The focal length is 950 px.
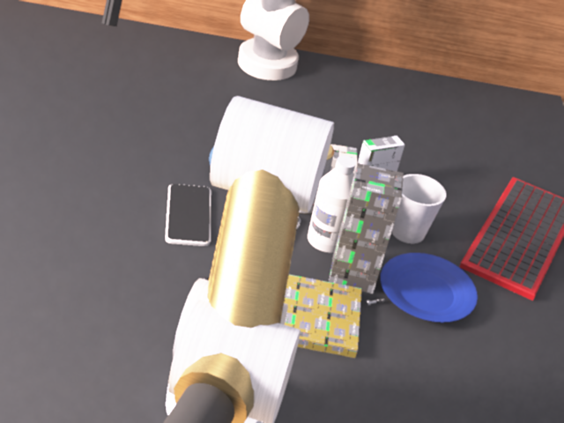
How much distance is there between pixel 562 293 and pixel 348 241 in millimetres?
398

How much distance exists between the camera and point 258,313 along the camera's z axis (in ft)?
3.312

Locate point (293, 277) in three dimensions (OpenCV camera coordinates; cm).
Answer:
(1.9, 10.2, 147.8)

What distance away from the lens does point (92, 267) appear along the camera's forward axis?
4.754 ft

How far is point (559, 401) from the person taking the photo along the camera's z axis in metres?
1.385

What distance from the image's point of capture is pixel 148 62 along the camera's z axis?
1936 millimetres

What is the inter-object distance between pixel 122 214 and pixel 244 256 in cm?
57.9

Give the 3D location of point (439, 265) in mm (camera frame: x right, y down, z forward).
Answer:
(259, 89, 1561)

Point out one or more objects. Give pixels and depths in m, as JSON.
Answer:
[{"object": "phone", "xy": [189, 215], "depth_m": 1.567}, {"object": "keyboard", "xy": [518, 239], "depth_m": 1.647}]

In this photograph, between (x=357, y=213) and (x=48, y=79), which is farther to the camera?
(x=48, y=79)

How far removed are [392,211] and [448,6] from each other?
751 millimetres

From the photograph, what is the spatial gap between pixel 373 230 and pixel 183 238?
311 mm

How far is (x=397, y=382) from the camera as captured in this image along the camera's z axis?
1364 mm

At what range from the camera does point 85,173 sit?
1.624 metres

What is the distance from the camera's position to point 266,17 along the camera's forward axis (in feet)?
6.183

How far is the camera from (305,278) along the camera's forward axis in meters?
1.479

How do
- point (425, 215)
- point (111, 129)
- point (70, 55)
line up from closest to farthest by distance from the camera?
point (425, 215), point (111, 129), point (70, 55)

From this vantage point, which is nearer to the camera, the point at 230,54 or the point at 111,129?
the point at 111,129
